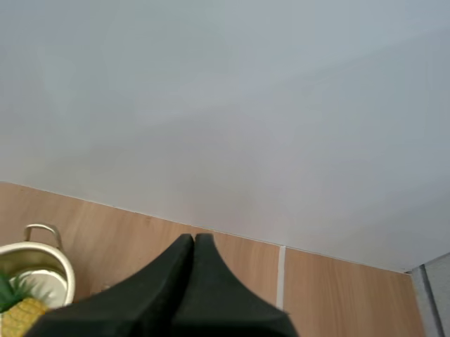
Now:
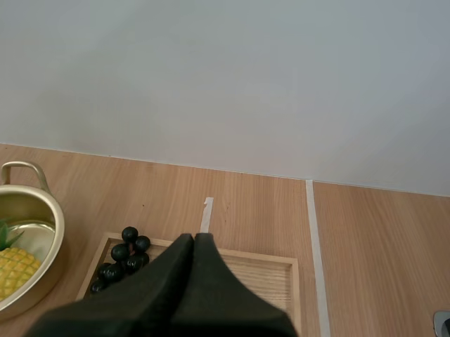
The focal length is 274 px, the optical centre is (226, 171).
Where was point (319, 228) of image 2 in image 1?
[285, 293]
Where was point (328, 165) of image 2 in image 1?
[298, 238]
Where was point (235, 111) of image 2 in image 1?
[225, 196]
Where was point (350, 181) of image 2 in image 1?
[317, 251]
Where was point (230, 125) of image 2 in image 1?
[219, 203]
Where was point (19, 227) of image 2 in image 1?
[31, 273]
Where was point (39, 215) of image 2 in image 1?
[50, 263]
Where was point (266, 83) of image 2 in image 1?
[251, 184]
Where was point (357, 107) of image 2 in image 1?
[323, 207]
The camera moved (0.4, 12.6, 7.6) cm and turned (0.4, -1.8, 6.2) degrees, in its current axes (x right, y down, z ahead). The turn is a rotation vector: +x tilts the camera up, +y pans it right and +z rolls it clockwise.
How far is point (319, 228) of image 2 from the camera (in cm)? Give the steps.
In image 1: (285, 293)
Lens distortion: small
Without the rotation = (285, 293) rotated by (-0.4, 1.8, -6.2) degrees = (307, 289)
Disparity in y = 289 - 228 = 61 px
Pixels from centre = 289 - 171 = 118 px
Depth = (focal length * move down - pixels from centre * move ahead) / disparity = (274 * 12.6 - 118 * 7.6) / 61 = (3452.4 - 896.8) / 61 = 2555.6 / 61 = 41.9 cm
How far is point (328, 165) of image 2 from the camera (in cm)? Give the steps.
In image 1: (298, 238)
Lens distortion: small
Without the rotation = (298, 238) rotated by (-0.4, 1.8, -6.2) degrees = (314, 232)
Disparity in y = 232 - 165 = 67 px
Pixels from centre = 232 - 171 = 61 px
Depth = (focal length * move down - pixels from centre * move ahead) / disparity = (274 * 12.6 - 61 * 7.6) / 67 = (3452.4 - 463.6) / 67 = 2988.8 / 67 = 44.6 cm
